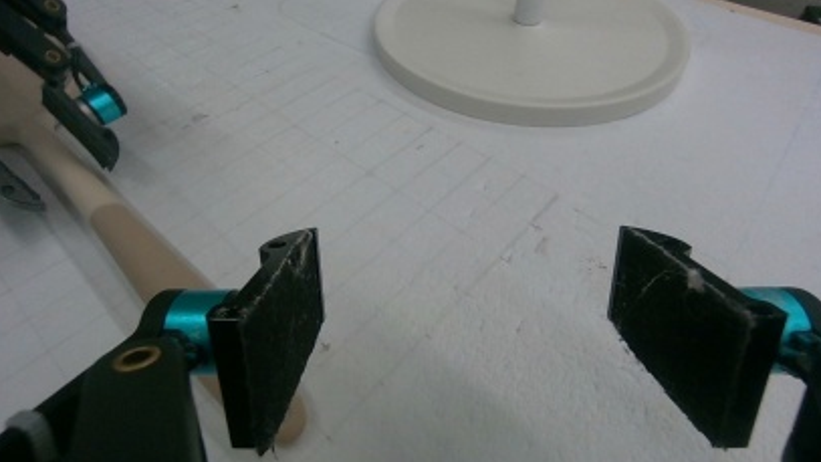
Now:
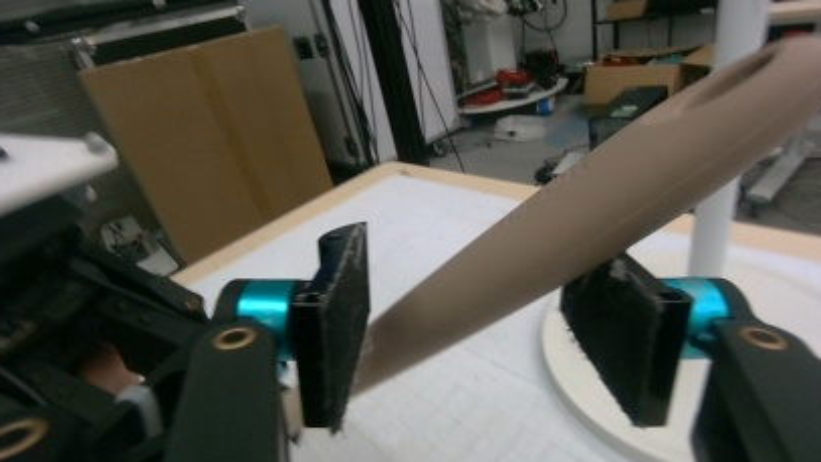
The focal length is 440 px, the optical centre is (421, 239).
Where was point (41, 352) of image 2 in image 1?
out of view
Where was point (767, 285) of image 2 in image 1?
out of view
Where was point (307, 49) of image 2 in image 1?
out of view
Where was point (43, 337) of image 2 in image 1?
out of view
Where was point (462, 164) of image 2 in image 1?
out of view
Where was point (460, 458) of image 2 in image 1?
[260, 94]
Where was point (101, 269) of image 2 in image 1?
moved
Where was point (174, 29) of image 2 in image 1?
out of view
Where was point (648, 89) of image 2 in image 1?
out of view
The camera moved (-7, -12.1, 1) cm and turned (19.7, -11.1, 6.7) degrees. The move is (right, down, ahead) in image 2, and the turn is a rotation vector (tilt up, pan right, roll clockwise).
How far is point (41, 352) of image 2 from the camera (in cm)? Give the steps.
Match in image 1: out of view, so can't triangulate
Depth ≈ 15.2 cm
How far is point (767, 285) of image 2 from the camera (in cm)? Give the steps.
Match in image 1: out of view, so can't triangulate
Depth ≈ 32.7 cm
